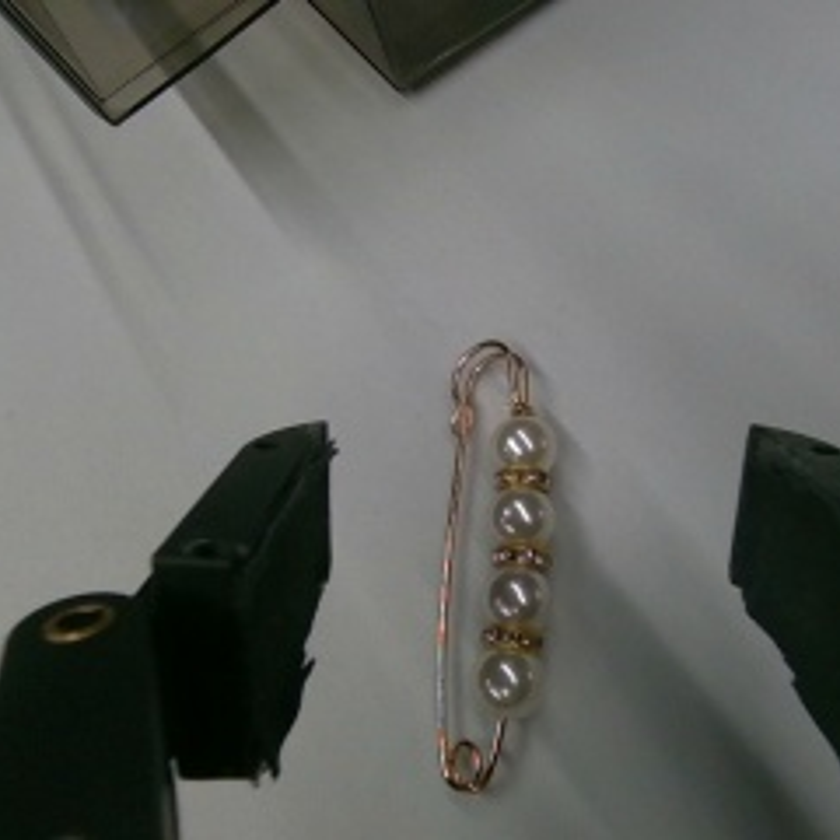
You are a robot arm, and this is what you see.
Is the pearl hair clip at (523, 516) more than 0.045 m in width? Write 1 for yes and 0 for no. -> 0
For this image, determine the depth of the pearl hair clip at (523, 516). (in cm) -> It's about 12.9 cm away.
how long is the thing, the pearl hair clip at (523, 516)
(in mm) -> That's around 76 mm.
